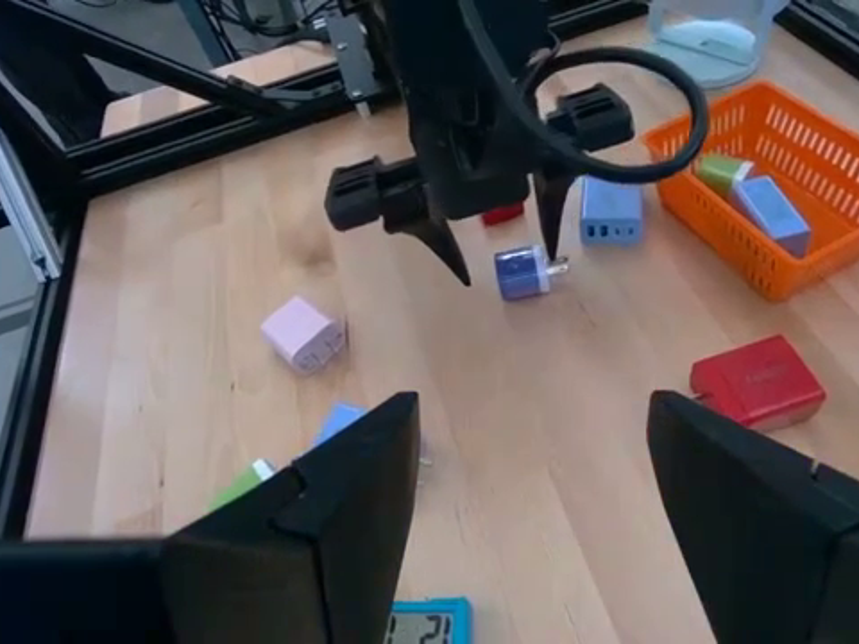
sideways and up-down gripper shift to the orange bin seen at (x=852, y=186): Right: 24.1cm / up: 0.1cm
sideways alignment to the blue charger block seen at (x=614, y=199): Right: 8.3cm
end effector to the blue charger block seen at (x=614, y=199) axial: 33.4cm
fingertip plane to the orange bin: 30.8cm
